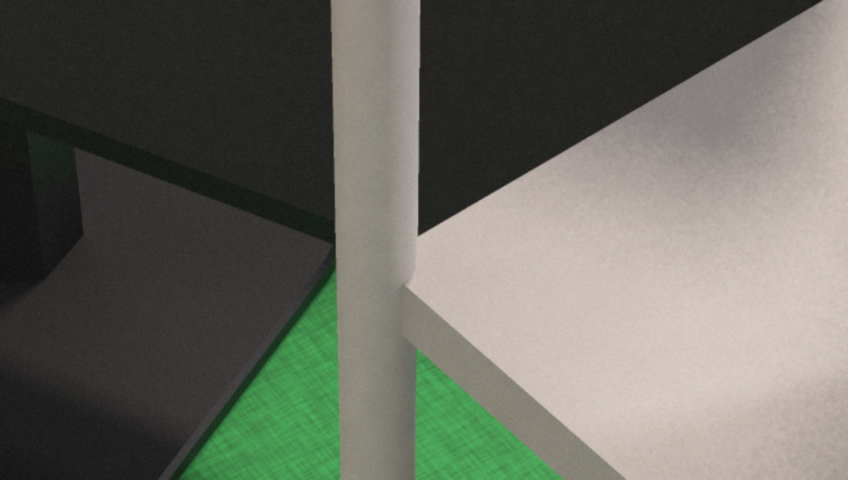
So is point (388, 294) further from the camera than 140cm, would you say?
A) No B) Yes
A)
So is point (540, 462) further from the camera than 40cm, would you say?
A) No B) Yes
B)
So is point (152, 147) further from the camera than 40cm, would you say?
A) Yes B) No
A)
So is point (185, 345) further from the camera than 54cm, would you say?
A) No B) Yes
B)
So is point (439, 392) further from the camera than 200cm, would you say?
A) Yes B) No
B)
